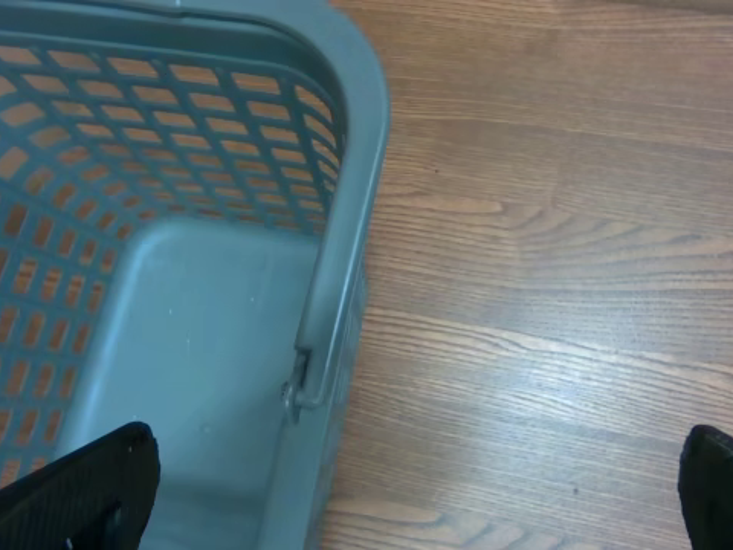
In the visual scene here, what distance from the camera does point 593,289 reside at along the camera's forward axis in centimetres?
43.7

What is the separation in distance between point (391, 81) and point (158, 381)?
374mm

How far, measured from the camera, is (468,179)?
484 millimetres

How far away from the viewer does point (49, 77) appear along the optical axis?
296mm

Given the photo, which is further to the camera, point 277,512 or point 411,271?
point 411,271

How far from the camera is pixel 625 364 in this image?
1.364 feet

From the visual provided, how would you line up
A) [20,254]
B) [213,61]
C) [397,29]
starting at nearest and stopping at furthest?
1. [213,61]
2. [20,254]
3. [397,29]

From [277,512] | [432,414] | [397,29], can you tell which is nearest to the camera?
[277,512]

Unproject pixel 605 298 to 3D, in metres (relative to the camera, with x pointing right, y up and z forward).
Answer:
(0.218, -0.021, 0.433)

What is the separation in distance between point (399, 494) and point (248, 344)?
0.19 m

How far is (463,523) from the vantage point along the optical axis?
40.4cm

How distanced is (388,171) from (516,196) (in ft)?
0.42

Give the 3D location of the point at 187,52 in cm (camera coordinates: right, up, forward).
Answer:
(-8.6, 10.8, 24.8)

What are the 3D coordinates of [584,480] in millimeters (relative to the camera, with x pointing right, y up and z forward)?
(182, -172, 397)

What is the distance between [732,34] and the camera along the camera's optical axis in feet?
1.58

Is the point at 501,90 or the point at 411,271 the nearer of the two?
the point at 411,271

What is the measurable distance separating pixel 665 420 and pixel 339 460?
0.924 ft

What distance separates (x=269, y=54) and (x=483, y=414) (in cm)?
32.8

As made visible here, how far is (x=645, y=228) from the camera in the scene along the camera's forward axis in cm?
44.4

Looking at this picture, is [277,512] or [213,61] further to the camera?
[213,61]

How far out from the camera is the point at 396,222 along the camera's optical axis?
48.3 centimetres

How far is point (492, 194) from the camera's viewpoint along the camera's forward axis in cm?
47.6

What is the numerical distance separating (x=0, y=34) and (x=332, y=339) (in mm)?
240
